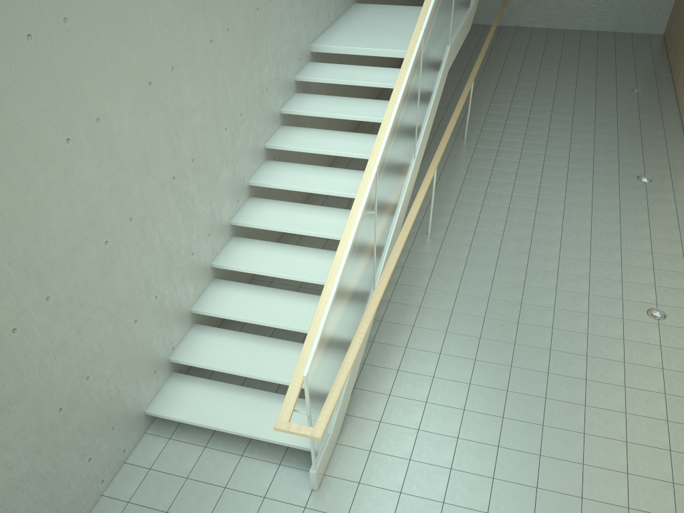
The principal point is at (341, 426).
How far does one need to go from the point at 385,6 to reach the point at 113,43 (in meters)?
5.29

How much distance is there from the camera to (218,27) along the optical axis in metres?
4.53

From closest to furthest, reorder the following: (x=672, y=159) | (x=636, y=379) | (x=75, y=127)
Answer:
(x=75, y=127) < (x=636, y=379) < (x=672, y=159)

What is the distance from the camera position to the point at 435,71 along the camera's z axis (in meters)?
5.54

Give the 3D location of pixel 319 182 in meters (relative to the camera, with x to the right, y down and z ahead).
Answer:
(-0.22, -2.36, 5.49)

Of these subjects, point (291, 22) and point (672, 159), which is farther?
point (672, 159)

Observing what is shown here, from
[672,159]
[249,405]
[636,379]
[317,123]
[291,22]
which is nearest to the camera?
[249,405]

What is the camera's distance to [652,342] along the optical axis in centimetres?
529

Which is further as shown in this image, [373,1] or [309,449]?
[373,1]

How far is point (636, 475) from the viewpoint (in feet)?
14.1

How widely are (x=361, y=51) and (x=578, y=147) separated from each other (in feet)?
11.9

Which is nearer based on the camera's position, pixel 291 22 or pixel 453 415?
pixel 453 415

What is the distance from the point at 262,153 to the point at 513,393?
347 cm

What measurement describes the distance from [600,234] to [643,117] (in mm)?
3692

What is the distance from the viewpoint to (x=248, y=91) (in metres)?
5.20

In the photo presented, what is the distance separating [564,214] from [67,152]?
563cm

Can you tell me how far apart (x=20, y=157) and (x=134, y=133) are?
1041 mm

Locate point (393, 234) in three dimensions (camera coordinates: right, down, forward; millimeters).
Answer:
(456, -1715, 5061)

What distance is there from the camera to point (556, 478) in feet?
14.1

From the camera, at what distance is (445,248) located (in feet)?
21.1

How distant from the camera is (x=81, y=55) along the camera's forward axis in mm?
3241

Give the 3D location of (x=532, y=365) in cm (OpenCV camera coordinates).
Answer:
(172, -55, 512)

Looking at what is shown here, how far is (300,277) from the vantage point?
5002 mm
